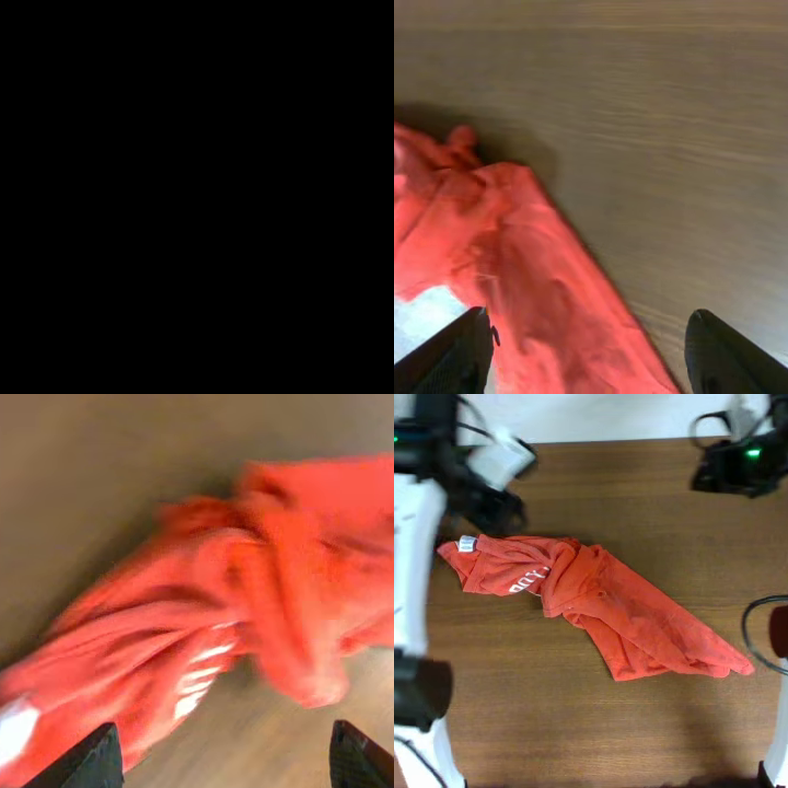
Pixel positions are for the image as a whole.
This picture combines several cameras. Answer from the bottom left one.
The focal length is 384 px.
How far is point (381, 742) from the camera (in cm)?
34.4
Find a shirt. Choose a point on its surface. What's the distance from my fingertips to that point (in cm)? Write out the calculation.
Where the fingertips would meet: at (224, 741), depth: about 9.5 cm
Shirt: at (322, 595), depth: about 27.1 cm
Ahead = object depth - fingertip depth = 27.1 - 9.5 = 17.6 cm
Right of the fingertips: about 6.8 cm
Down from the fingertips: about -4.1 cm
Total distance = sqrt(ahead^2 + right^2 + down^2) = sqrt(17.6^2 + 6.8^2 + (-4.1)^2) = 19.3 cm
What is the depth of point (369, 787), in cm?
7.0
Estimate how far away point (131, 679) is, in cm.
27.8
